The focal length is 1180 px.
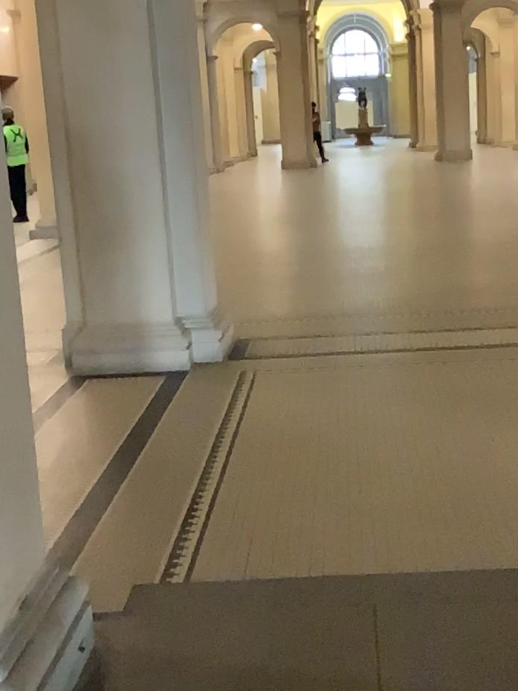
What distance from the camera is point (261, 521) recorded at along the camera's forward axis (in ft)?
14.5

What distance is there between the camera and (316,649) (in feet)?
11.0

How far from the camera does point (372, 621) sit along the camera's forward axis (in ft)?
11.5

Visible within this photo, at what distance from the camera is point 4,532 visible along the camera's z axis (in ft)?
9.85

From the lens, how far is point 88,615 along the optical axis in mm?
3609
